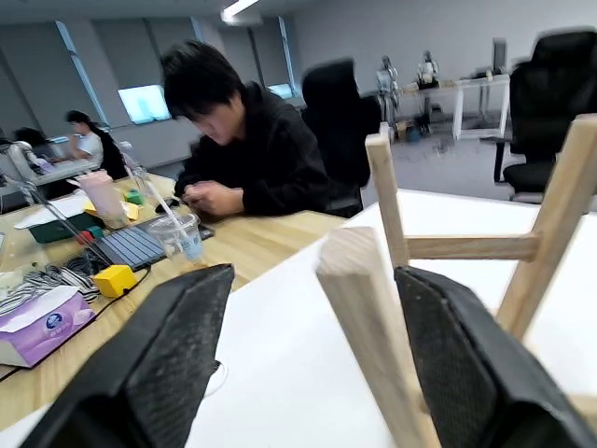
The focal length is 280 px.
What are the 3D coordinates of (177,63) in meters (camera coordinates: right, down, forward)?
(-0.331, -0.465, 0.729)

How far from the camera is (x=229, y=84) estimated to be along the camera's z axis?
2.580ft

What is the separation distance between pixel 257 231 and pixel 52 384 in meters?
0.494

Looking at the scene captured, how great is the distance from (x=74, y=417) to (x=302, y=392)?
31.4 centimetres

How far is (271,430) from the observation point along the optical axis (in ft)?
0.955

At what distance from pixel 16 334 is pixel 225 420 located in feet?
1.242

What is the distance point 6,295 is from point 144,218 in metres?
0.456

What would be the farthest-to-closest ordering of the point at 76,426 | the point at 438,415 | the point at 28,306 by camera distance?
the point at 28,306
the point at 438,415
the point at 76,426

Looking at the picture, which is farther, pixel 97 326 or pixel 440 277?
pixel 97 326

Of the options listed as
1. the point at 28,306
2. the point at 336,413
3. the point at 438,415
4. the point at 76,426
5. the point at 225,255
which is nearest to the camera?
the point at 76,426

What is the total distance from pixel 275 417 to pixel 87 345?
0.371 m

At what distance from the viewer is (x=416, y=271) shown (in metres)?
0.090

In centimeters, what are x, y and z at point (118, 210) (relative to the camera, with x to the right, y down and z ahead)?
(-62.2, -11.2, 94.0)

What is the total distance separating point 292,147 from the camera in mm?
859

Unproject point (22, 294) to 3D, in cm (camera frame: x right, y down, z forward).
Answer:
(-53.2, 9.4, 52.5)

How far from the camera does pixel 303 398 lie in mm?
316

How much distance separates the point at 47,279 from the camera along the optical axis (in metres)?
0.604

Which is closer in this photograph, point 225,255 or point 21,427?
point 21,427

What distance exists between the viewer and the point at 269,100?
35.14 inches

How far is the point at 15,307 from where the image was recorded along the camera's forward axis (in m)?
0.475

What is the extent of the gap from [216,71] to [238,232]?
437 millimetres

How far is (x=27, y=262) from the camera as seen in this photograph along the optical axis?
0.814 meters

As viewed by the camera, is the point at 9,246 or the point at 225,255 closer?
the point at 225,255
